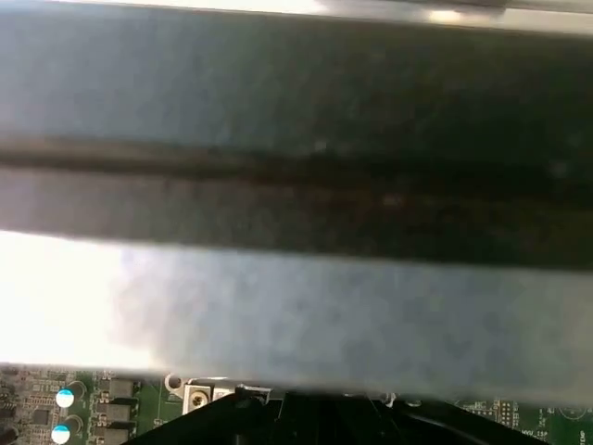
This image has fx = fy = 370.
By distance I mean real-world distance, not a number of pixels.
[INFO] line length the spot at pixel (x=97, y=425) to the spot at pixel (x=552, y=427): 20.3 cm
[INFO] camera-to-spot at pixel (x=81, y=380) distance: 16.3 cm
[INFO] depth of the spot at pixel (x=45, y=424): 16.1 cm
